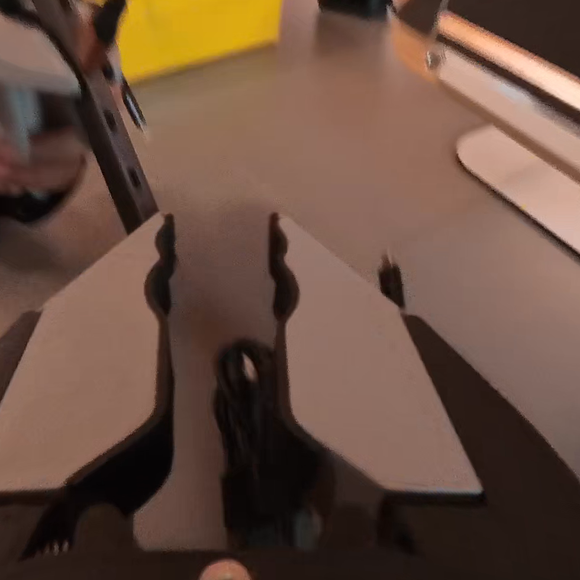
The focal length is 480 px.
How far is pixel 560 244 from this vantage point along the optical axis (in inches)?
12.77

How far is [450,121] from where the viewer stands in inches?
15.95

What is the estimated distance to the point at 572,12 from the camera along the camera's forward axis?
0.812 ft

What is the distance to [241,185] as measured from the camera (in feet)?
1.15

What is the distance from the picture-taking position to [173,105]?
16.39 inches

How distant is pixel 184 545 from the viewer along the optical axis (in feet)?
0.68

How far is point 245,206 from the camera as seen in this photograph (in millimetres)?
336

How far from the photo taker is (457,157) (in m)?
0.38

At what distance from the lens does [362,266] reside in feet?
1.01
